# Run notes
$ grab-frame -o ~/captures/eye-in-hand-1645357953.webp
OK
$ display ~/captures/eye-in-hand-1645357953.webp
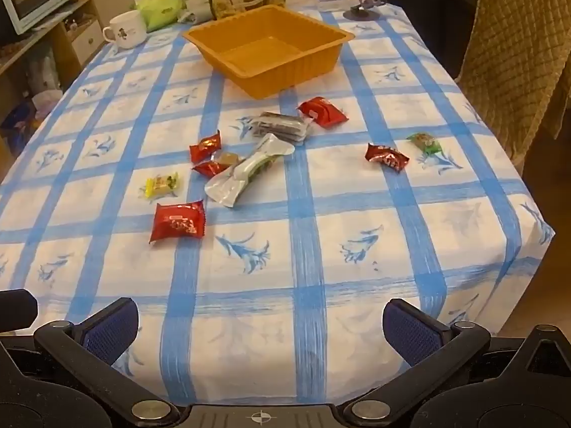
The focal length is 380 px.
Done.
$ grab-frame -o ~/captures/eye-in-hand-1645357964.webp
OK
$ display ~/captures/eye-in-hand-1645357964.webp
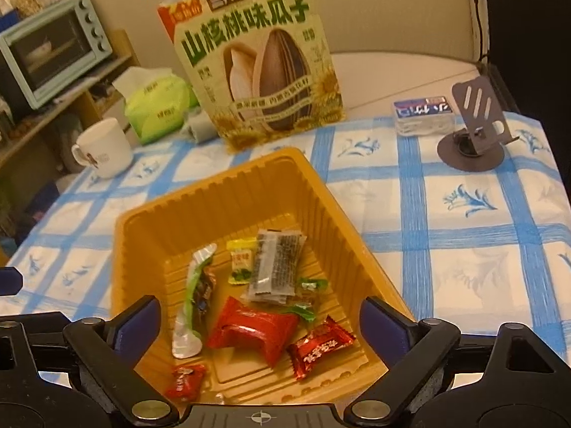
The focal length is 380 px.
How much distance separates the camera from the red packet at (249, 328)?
289 mm

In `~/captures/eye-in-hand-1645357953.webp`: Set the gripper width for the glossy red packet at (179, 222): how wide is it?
36 mm

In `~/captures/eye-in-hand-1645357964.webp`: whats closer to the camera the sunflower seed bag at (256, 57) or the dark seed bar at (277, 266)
the dark seed bar

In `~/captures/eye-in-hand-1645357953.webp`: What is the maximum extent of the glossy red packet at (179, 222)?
58 mm

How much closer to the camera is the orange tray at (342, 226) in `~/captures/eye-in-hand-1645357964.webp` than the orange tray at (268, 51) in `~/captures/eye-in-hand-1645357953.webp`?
402 mm

